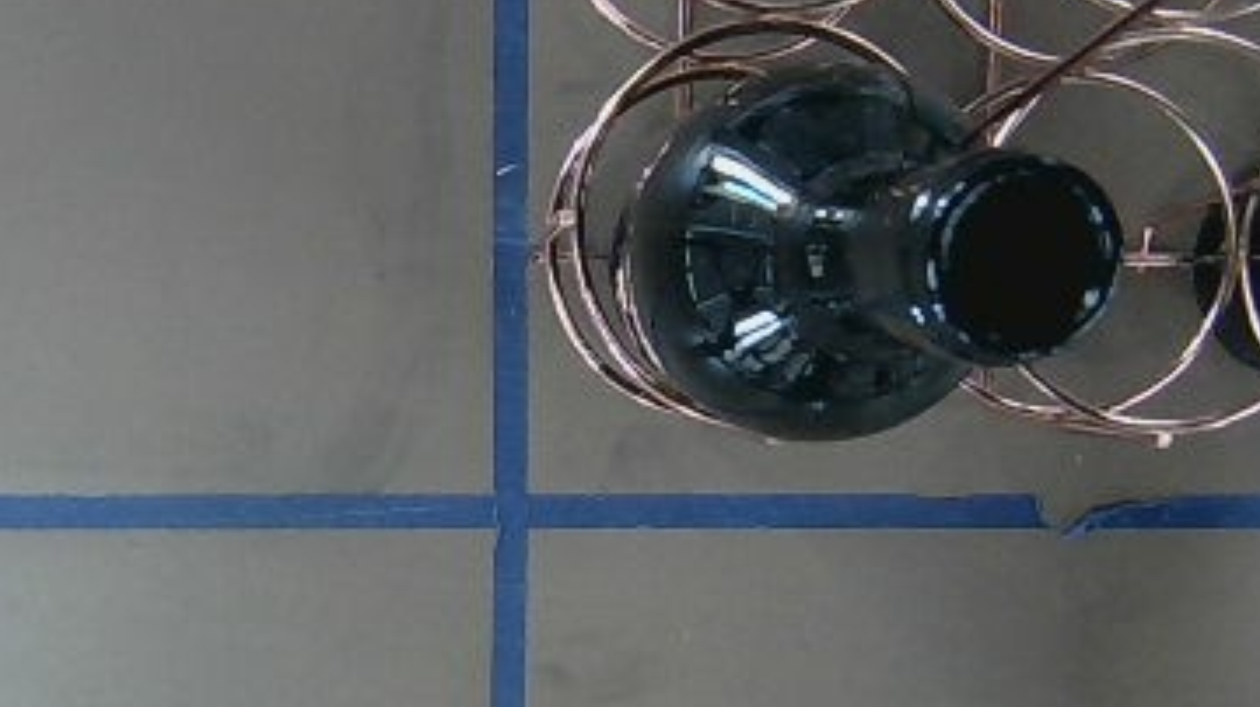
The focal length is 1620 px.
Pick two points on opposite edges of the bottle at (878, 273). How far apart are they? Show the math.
True size: about 6.6 cm
Opposite edges: (783, 74), (937, 396)
Apparent size = sqrt((937 - 783)^2 + (396 - 74)^2) = 357 px
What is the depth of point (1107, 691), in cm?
47.2
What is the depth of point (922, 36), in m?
0.457
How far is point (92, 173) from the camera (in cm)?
45.4
